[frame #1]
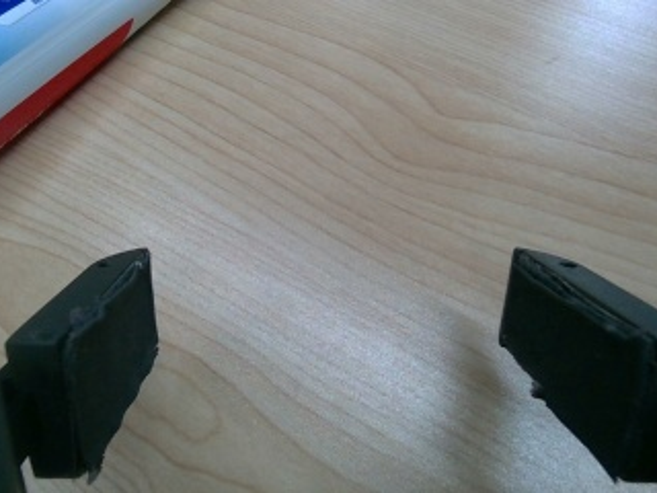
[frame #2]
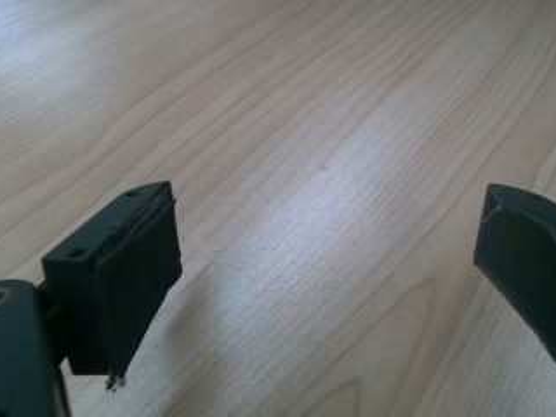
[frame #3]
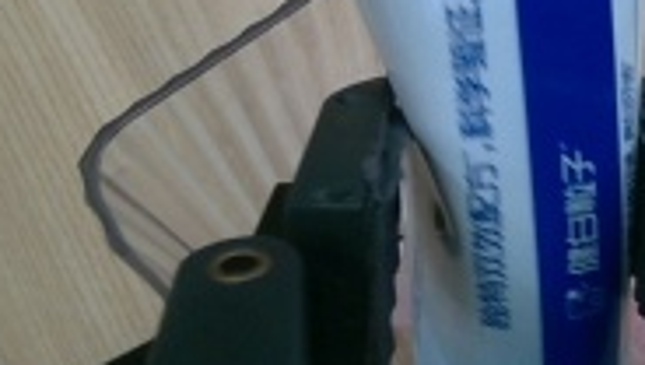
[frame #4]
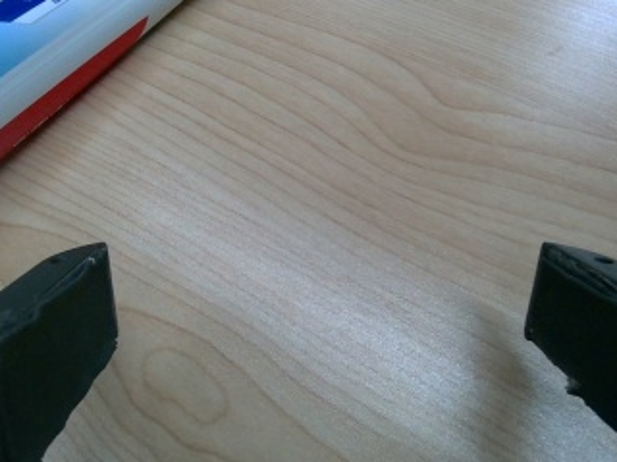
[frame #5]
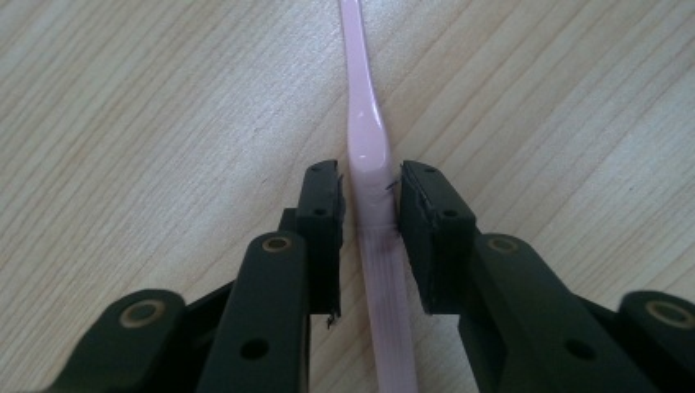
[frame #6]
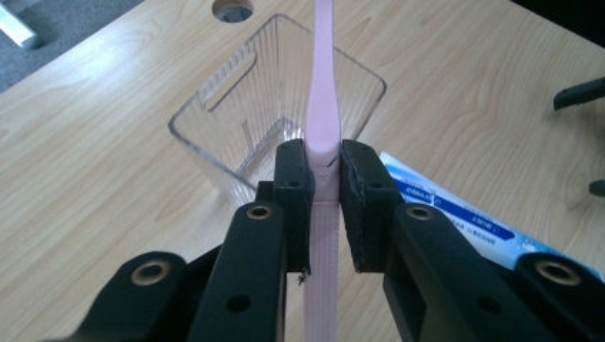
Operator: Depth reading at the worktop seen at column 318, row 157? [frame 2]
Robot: The depth is 14.2cm.
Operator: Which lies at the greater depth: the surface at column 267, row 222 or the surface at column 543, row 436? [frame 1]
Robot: It would be the surface at column 267, row 222.
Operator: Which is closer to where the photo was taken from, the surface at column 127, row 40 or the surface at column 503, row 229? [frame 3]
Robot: The surface at column 503, row 229 is the nearer one.
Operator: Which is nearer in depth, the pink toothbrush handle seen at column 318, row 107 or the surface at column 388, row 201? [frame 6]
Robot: The surface at column 388, row 201, it seems.
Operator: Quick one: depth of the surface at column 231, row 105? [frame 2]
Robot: Its depth is about 15.6cm.
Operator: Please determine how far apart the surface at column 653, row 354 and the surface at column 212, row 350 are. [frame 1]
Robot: About 9.0cm, straight-line.
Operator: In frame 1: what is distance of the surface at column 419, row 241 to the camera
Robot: Close to 13.1cm.
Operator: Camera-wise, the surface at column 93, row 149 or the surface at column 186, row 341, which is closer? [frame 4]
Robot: It's the surface at column 186, row 341.
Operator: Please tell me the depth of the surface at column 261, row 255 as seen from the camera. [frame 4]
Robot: Close to 12.1cm.
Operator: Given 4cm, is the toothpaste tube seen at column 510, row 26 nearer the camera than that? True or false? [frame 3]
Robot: false
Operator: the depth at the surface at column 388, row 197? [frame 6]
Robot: 8.0cm from the camera.
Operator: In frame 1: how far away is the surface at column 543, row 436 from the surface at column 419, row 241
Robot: Close to 5.6cm.
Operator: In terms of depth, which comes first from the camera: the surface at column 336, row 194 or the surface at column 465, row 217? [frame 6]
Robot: The nearer one is the surface at column 336, row 194.
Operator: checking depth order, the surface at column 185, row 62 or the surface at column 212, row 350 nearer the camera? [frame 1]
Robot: The nearer one is the surface at column 212, row 350.
